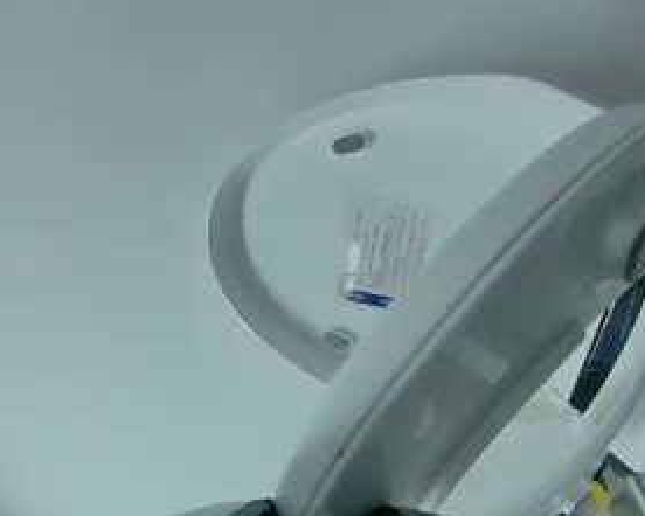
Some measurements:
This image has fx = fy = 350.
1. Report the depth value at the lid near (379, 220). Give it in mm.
466 mm
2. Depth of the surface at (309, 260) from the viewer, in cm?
50.9 cm
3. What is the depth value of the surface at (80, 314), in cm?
60.8 cm
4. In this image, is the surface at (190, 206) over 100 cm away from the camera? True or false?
false
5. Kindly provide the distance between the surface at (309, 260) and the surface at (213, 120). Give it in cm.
23.4 cm
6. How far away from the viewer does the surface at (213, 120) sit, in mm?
473 mm
